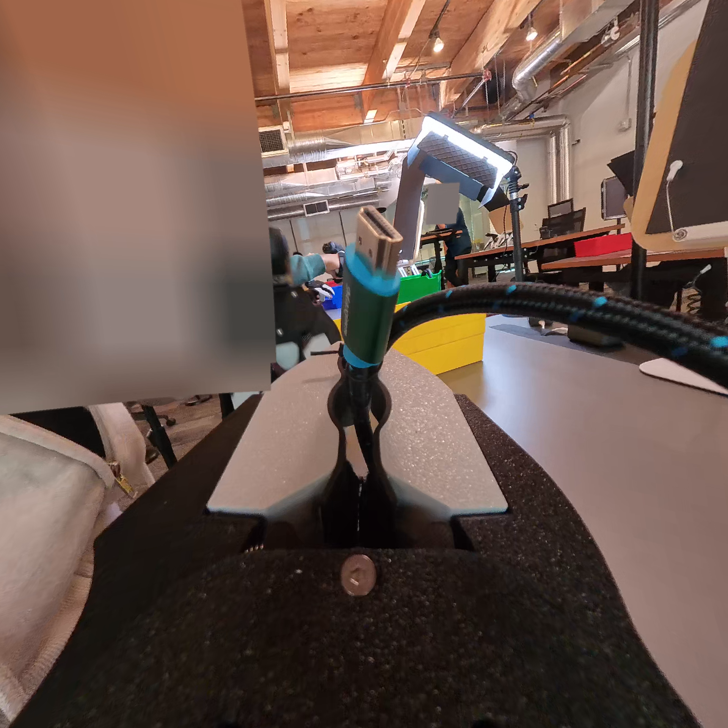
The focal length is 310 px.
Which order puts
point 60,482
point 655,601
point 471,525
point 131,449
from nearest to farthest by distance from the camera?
1. point 471,525
2. point 655,601
3. point 60,482
4. point 131,449

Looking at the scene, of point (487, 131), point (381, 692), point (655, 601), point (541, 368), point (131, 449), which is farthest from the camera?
point (487, 131)

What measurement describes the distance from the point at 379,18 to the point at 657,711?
499.3 cm

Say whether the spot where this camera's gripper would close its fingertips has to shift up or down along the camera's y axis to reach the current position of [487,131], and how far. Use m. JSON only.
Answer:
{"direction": "up", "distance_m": 3.413}

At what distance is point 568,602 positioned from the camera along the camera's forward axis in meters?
0.051

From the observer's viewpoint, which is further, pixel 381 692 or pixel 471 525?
pixel 471 525

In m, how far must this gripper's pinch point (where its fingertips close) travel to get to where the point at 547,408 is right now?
0.305

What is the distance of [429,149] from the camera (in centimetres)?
81.3

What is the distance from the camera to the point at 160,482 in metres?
0.068

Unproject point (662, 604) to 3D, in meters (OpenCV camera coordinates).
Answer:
(0.154, 0.124, 0.158)

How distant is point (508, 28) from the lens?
3.330 metres

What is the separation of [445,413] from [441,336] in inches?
16.42

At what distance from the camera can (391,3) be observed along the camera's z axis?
3103mm

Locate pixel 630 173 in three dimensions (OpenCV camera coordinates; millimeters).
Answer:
(1308, -932, 1497)

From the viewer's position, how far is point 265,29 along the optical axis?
3.158 metres

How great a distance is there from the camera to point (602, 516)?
21.1cm

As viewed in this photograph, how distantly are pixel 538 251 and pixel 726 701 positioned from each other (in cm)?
276.6

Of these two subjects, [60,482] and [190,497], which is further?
[60,482]

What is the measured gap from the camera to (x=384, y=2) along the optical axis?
313.9cm

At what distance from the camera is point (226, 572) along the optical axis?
0.164ft

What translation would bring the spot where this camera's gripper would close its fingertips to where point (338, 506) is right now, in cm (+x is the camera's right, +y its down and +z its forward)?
(-1.4, 9.7, 4.5)

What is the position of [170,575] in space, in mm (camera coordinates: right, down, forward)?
(-33, 37, 53)

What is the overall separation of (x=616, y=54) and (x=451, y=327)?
5902 mm

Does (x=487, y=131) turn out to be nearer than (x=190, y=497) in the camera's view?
No

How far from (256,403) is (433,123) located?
998 mm

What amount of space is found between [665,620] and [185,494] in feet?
0.752

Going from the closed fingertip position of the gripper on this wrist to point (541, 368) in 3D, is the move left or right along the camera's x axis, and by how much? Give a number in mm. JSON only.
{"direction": "right", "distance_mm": 270}
